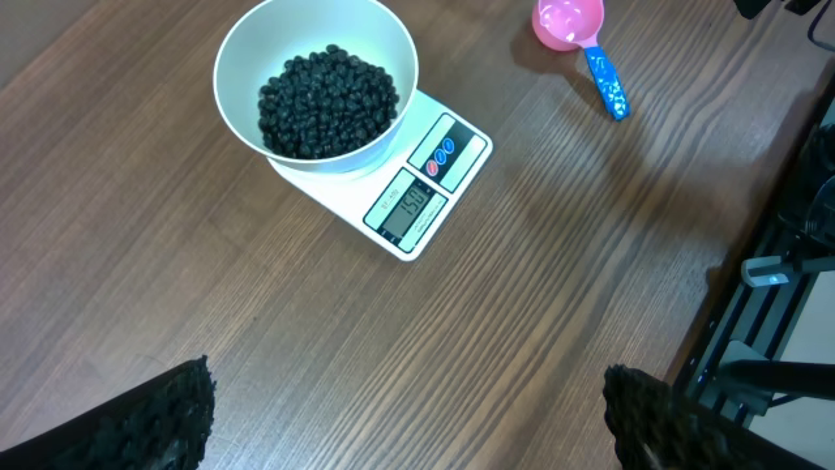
Side offset from my fingertips to the white bowl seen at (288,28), in millimeters? Positive means right.
=> -121
How far past the fingertips, in the pointing direction, is the scale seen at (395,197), in millimeters?
=> 308
how far do I still have to push forward to be even with the white bowl
In millimeters, please.
=> 361
Can you see if the scale is left of the fingertips?
=> Yes
Gripper frame: the white bowl's up/down offset from the tool axis, in millimeters? Use signs: + is down.
=> -73
